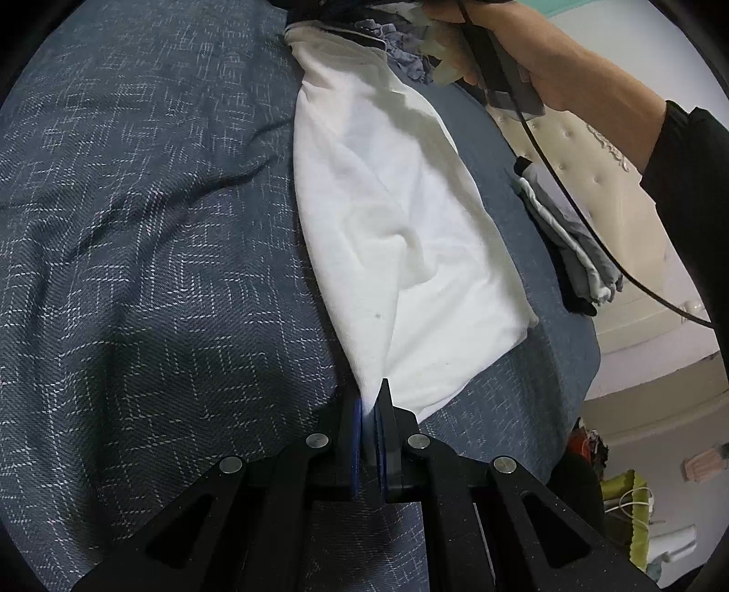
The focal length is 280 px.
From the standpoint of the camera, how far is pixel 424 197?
193mm

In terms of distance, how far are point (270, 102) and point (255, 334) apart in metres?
0.155

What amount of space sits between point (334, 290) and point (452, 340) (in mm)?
84

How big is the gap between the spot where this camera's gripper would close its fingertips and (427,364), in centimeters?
3.9

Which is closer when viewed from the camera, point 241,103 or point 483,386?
point 241,103

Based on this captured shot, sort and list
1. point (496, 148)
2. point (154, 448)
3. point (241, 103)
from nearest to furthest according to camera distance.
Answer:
point (154, 448)
point (241, 103)
point (496, 148)

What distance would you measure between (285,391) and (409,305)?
0.272 ft

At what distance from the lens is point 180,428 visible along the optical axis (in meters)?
0.072

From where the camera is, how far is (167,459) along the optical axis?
6.4 centimetres

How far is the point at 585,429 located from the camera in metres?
1.309

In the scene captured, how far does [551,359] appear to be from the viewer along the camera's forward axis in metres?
0.314

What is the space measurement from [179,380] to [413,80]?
637 mm

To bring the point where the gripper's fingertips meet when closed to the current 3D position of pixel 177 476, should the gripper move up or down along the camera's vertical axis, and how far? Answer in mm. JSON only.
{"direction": "down", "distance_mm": 21}

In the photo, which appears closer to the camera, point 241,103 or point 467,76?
point 241,103

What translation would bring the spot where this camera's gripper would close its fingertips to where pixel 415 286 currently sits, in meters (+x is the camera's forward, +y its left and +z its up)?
(0.031, -0.030, 0.047)

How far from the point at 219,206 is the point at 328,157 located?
71 mm

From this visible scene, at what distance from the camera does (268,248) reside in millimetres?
122

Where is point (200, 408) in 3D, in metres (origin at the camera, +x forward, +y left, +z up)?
(0.079, 0.056, -0.035)

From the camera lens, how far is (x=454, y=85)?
0.761 metres

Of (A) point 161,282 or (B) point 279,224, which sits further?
(B) point 279,224

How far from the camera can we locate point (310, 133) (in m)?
0.146

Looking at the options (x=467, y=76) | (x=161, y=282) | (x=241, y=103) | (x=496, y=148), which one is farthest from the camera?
(x=496, y=148)

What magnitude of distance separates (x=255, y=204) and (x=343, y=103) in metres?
0.123

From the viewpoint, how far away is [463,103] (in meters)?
0.684

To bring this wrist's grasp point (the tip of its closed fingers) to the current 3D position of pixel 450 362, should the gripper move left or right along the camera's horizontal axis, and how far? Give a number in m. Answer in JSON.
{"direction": "right", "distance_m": 0.052}

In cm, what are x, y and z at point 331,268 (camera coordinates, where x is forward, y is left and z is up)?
(12.7, 1.5, 1.8)

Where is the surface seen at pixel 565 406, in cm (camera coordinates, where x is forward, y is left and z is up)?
(31.5, -29.7, -14.8)
